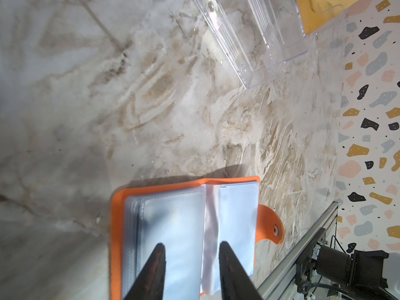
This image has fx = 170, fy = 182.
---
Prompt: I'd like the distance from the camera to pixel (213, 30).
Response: 154 mm

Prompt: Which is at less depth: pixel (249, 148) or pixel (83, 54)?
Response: Pixel (83, 54)

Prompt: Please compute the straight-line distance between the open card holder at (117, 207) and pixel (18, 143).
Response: 55 mm

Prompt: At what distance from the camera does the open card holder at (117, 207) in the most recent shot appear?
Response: 100 mm

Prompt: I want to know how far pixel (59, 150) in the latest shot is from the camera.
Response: 82 mm

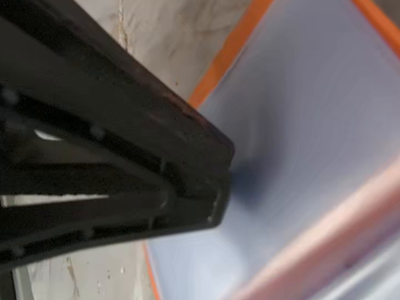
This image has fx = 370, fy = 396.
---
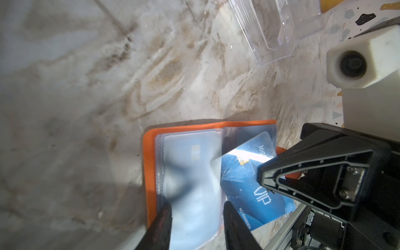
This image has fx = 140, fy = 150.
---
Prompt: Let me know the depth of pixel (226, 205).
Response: 88 mm

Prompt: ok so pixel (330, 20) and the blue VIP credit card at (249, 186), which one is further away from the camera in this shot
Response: Pixel (330, 20)

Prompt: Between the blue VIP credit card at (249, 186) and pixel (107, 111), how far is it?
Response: 122 mm

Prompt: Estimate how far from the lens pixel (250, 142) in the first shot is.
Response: 204 mm

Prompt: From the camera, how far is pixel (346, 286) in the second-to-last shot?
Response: 76 mm

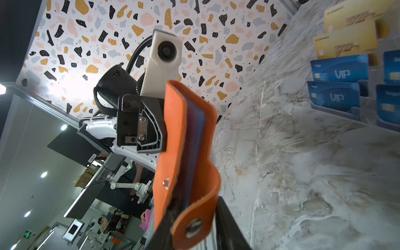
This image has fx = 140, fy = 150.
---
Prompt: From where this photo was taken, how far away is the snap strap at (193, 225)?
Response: 69 mm

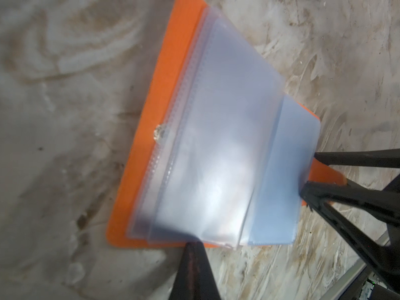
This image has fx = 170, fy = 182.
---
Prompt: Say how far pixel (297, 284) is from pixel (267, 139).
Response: 167 mm

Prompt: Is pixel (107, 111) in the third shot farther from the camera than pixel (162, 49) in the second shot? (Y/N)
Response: N

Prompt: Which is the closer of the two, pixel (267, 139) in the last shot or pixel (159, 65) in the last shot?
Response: Pixel (159, 65) in the last shot

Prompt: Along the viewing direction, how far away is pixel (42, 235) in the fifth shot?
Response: 59 mm

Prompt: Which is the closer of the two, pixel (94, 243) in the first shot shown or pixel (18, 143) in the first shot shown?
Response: Pixel (18, 143) in the first shot shown

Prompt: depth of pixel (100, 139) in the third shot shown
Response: 75 mm

